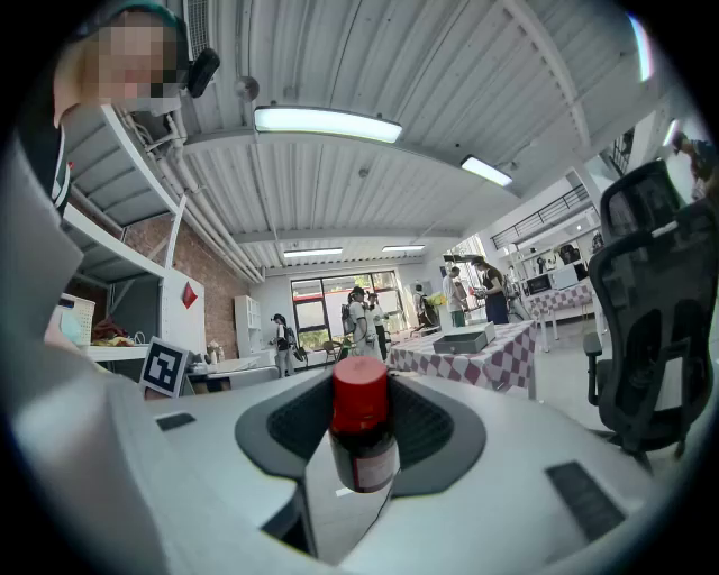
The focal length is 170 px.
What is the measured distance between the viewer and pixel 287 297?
467.0 cm

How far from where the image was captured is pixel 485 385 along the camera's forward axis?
51.9cm

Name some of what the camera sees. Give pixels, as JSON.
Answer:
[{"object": "bottle", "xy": [362, 441]}, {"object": "box", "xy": [463, 340]}]

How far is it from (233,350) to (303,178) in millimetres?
3228

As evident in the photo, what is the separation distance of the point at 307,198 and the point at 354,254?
2658 millimetres

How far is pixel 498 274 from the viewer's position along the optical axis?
1.781 m

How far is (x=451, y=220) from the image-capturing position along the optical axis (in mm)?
3746

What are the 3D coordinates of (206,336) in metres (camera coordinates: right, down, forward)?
(-2.232, 0.759, 1.910)

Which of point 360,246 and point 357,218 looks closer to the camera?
point 357,218

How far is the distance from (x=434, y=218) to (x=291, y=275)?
13.623ft

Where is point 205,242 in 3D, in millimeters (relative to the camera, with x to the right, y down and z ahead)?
(-2476, -675, 2117)

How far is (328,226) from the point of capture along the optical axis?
126.91 inches

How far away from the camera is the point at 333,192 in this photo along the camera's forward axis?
7.745 feet

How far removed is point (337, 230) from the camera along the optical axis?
3.330m

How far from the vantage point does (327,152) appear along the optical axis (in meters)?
1.669

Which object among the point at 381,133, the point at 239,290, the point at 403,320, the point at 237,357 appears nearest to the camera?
the point at 381,133

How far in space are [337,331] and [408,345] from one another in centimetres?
401.7

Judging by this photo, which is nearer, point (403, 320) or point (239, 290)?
point (239, 290)
